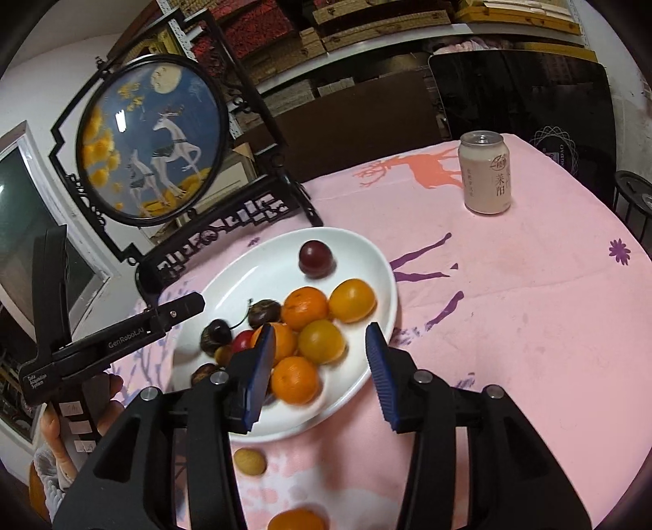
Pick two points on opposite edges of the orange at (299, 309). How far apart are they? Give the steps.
True size ~ 4.5 cm
Opposite edges: (281, 318), (326, 296)
Size in the image = sqrt((326 - 281)**2 + (318 - 296)**2) = 50 px
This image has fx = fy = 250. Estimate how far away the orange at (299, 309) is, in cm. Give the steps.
Depth = focal length * true size / size in the image = 250 * 4.5 / 50 = 22.5 cm
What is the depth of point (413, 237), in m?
0.278
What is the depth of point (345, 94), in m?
0.832
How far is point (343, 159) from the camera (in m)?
1.015
